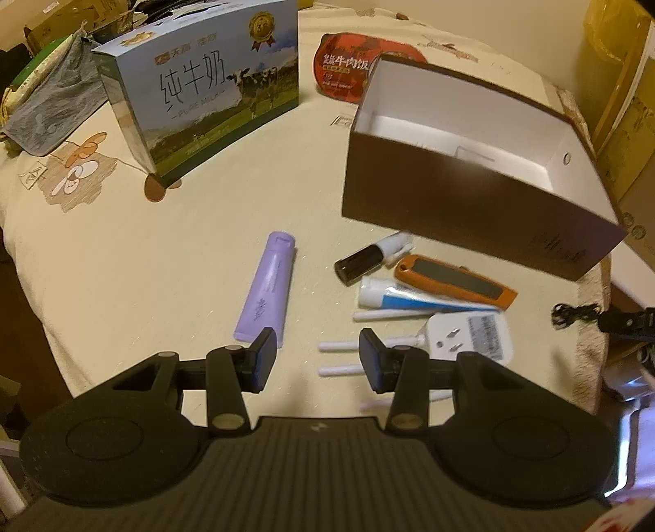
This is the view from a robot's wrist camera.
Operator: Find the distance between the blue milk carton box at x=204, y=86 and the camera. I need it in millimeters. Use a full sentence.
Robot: The blue milk carton box at x=204, y=86 is at a depth of 326 mm.
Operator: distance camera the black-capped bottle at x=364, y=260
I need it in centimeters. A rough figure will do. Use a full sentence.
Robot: The z-distance from the camera to the black-capped bottle at x=364, y=260 is 30 cm.
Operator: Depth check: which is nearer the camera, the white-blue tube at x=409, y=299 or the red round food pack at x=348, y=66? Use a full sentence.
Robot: Depth-wise, of the white-blue tube at x=409, y=299 and the red round food pack at x=348, y=66, the nearer is the white-blue tube.
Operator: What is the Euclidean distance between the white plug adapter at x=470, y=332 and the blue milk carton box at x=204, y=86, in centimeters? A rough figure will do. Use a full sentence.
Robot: From the white plug adapter at x=470, y=332 to the blue milk carton box at x=204, y=86 it is 41 cm.
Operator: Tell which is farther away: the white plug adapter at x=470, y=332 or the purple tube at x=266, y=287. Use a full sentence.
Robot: Between the purple tube at x=266, y=287 and the white plug adapter at x=470, y=332, the one that lies farther from the camera is the purple tube.
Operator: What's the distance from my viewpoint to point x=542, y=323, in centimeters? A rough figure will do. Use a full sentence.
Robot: Point x=542, y=323 lies at roughly 28 cm from the camera.
